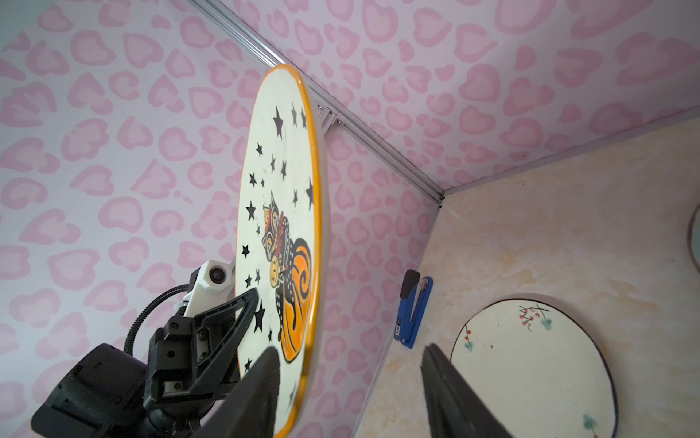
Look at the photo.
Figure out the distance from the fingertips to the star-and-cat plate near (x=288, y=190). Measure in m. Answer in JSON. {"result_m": 0.102}
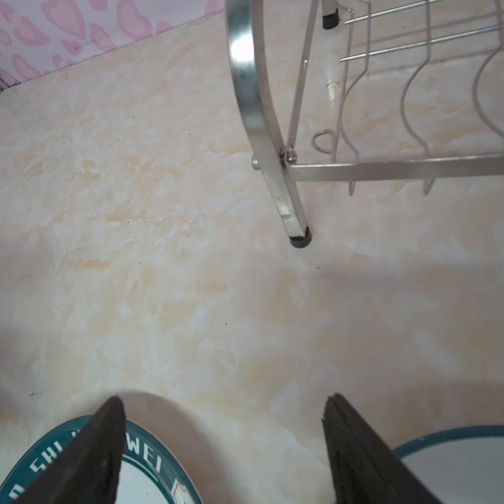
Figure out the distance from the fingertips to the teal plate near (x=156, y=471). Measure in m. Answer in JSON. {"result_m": 0.120}
